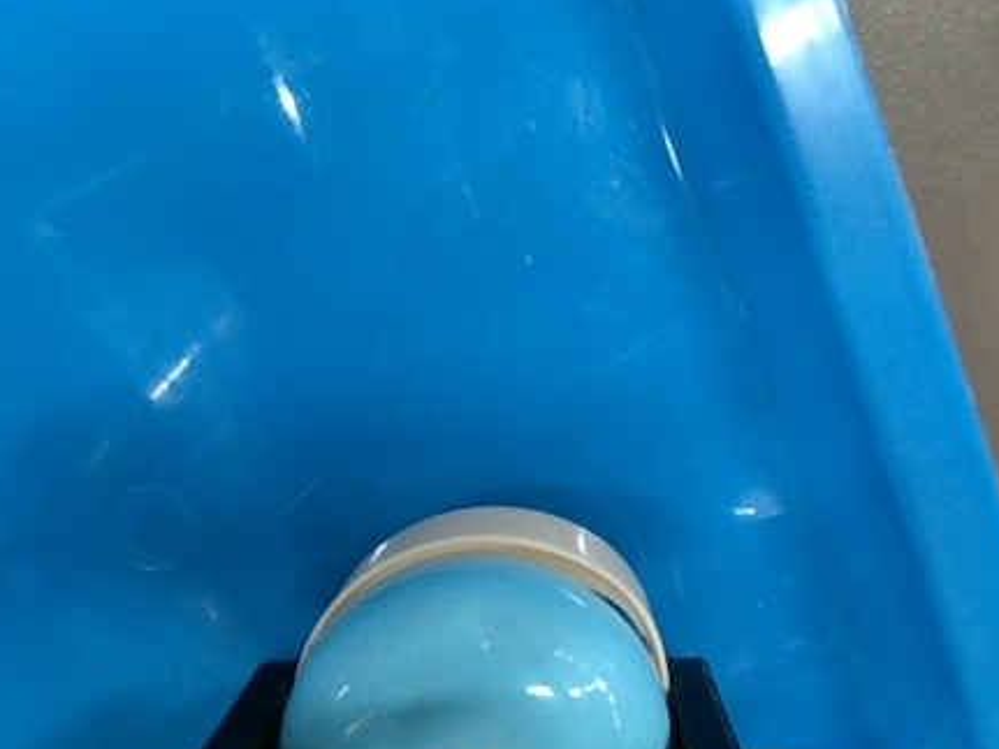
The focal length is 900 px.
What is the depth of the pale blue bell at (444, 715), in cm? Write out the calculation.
True span ≈ 5.6 cm
Opposite edges: (283, 715), (668, 715)
Span in pixels = 668 − 283 = 385 px
Depth = focal length × true span / span in pixels = 900 × 5.6 / 385 = 13.1 cm
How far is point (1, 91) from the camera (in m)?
0.16
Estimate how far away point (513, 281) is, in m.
0.16
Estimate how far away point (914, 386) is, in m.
0.13
